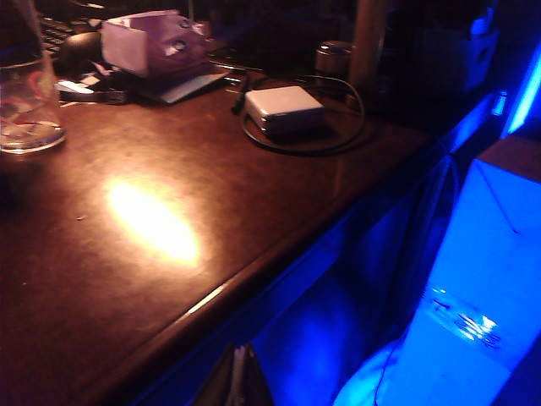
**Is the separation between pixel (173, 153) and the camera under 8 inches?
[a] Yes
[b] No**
[b] No

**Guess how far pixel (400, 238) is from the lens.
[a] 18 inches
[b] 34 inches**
[b] 34 inches

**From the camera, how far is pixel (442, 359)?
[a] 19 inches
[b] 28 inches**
[a] 19 inches

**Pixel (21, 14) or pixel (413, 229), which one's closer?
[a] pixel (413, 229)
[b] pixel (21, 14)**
[b] pixel (21, 14)

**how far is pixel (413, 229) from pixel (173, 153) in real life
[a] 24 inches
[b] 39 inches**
[a] 24 inches

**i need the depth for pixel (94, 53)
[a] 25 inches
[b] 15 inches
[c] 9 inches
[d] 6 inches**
[a] 25 inches

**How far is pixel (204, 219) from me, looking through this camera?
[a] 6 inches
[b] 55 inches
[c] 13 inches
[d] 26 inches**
[c] 13 inches

